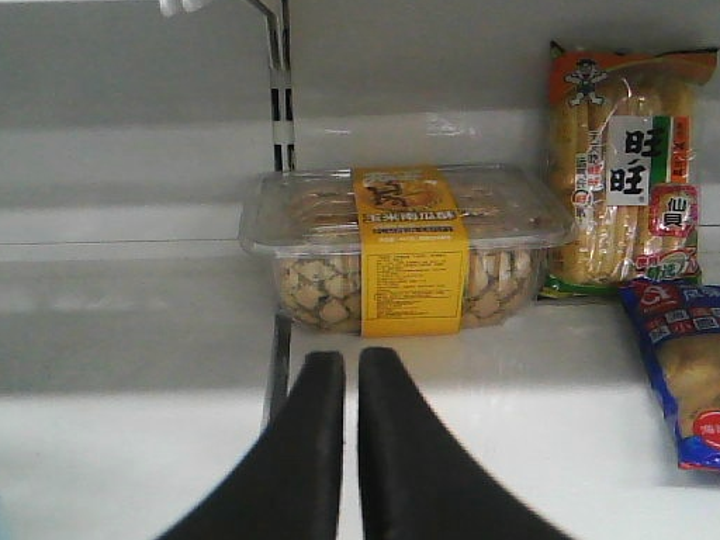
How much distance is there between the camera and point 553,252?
21.86 inches

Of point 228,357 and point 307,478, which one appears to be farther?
point 228,357

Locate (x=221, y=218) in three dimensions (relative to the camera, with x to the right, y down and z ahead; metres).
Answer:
(-0.125, -0.046, 0.621)

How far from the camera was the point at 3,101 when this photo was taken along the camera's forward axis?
56.7cm

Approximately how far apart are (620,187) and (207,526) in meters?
0.529

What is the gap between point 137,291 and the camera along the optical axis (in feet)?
1.930

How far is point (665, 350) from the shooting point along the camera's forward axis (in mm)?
458

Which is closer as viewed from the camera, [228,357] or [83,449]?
[83,449]

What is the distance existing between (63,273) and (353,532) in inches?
15.08

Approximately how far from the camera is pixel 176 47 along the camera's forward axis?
54.8cm

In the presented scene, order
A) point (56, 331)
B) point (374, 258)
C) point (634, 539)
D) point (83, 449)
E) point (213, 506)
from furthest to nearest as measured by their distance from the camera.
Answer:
point (56, 331) → point (374, 258) → point (83, 449) → point (634, 539) → point (213, 506)

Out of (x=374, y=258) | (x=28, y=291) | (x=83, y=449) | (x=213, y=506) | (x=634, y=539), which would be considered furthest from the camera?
(x=28, y=291)

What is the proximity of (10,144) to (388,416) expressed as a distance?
59.0cm

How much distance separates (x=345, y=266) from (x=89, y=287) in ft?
0.814

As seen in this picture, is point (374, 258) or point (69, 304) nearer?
point (374, 258)

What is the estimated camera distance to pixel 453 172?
57.3 centimetres

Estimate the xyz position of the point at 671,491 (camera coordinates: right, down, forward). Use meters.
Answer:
(0.168, 0.119, 0.388)

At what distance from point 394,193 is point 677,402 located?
0.235 meters

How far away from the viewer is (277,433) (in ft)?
0.290

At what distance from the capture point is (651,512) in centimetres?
37.5

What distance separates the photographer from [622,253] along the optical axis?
55.1 cm

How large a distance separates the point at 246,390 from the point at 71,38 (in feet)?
1.040

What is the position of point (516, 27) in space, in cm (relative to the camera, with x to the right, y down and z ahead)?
(12.4, -19.3, 54.4)
